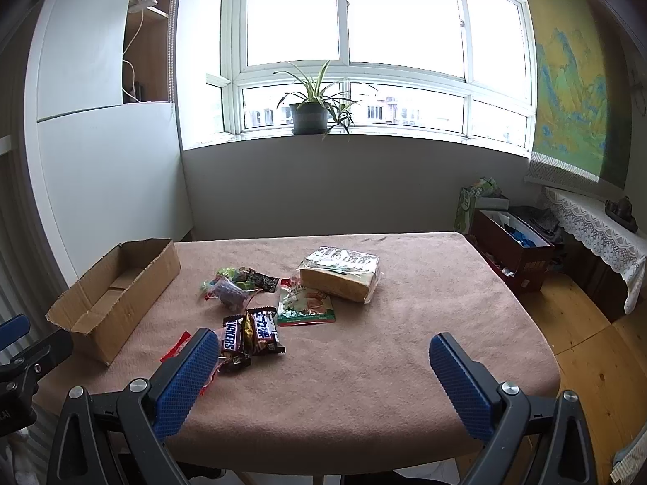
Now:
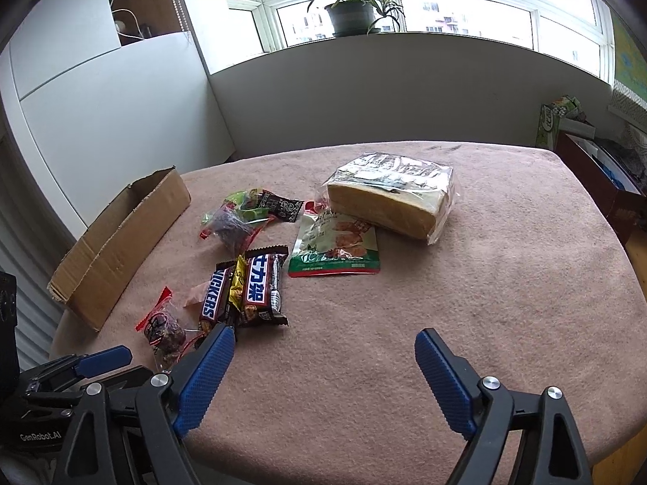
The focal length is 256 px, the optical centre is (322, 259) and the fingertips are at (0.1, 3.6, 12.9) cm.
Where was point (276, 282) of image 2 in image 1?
[274, 327]
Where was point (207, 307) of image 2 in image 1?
[228, 343]
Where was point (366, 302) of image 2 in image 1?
[330, 338]
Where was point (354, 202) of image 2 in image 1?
[317, 280]
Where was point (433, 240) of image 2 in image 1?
[367, 301]
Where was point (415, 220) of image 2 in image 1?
[356, 290]
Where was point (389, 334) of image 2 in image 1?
[347, 353]
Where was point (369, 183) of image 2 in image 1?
[327, 268]
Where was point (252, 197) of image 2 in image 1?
[242, 273]
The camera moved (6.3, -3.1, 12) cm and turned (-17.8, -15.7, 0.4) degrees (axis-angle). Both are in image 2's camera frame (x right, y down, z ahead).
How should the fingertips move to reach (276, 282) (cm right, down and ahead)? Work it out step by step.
Match in image 1: (274, 327)
Lens distortion: small
Without the rotation = (274, 327) rotated by (17.8, 15.7, -0.4) degrees = (346, 245)
Disparity in x = 346 - 276 = 70 px
Pixels from centre = 346 - 322 = 24 px
Depth = (focal length * move right - pixels from centre * move ahead) / disparity = (256 * 6.3 - 24 * 12) / 70 = (1612.8 - 288) / 70 = 1324.8 / 70 = 18.9 cm
Right of the camera = (x - centre x) * depth / focal length = (276 - 322) * 18.9 / 256 = -3.4 cm
Down from the camera = (y - centre y) * depth / focal length = (282 - 259) * 18.9 / 256 = 1.7 cm
Offset = (right, down, depth) - fingertips = (-3.4, 1.7, 18.9) - (0.1, 3.6, 12.9) = (-3.5, -1.9, 6.0) cm
Would closing now pinch that exact spot? no
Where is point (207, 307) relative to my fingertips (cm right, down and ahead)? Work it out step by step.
Match in image 1: (228, 343)
Lens distortion: small
Without the rotation = (228, 343) rotated by (17.8, 15.7, -0.4) degrees = (305, 258)
Disparity in x = 305 - 207 = 98 px
Pixels from centre = 305 - 322 = -17 px
Depth = (focal length * move right - pixels from centre * move ahead) / disparity = (256 * 6.3 - (-17) * 12) / 98 = (1612.8 - (-204)) / 98 = 1816.8 / 98 = 18.5 cm
Right of the camera: about -9.0 cm
Down from the camera: about 3.8 cm
Offset = (right, down, depth) - fingertips = (-9.0, 3.8, 18.5) - (0.1, 3.6, 12.9) = (-9.1, 0.2, 5.6) cm
Would closing now pinch that exact spot? no
